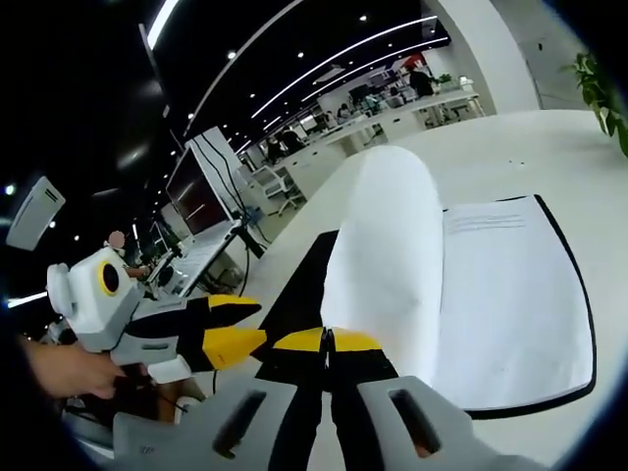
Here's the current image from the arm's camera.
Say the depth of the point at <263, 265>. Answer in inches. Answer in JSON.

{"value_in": 21.6}

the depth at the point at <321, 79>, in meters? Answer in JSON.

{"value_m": 4.622}

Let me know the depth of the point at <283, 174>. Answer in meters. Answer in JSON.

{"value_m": 3.165}

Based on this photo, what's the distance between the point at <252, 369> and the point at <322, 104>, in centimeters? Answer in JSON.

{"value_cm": 620.5}

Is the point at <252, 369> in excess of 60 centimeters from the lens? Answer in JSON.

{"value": false}

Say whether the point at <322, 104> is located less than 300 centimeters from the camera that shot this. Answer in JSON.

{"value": false}

